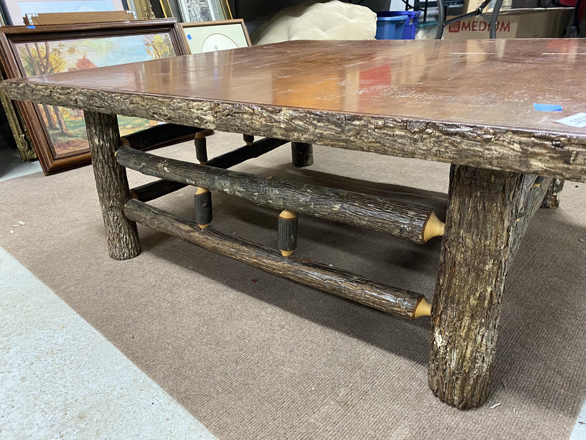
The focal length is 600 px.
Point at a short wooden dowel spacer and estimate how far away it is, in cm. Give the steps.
Location: (287, 232)
Edge pixels: (286, 256), (287, 210)
Size in the image = √((287 − 286)² + (256 − 210)²) = 46 px
True size ≈ 8.0 cm
Depth = focal length × true size ÷ size in the image = 600 × 8.0 ÷ 46 = 104.3 cm
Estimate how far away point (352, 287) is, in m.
0.999
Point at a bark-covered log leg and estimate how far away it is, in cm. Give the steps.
Location: (472, 281)
Edge pixels: (454, 406), (488, 170)
Size in the image = √((488 − 454)² + (406 − 170)²) = 238 px
True size ≈ 34.8 cm
Depth = focal length × true size ÷ size in the image = 600 × 34.8 ÷ 238 = 87.7 cm
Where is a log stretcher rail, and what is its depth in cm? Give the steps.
Location: (294, 196)
Edge pixels: (116, 156), (442, 229)
Size in the image = √((442 − 116)² + (229 − 156)²) = 334 px
True size ≈ 57.2 cm
Depth = focal length × true size ÷ size in the image = 600 × 57.2 ÷ 334 = 102.8 cm
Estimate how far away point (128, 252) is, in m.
1.366
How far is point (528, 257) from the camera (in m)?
1.284
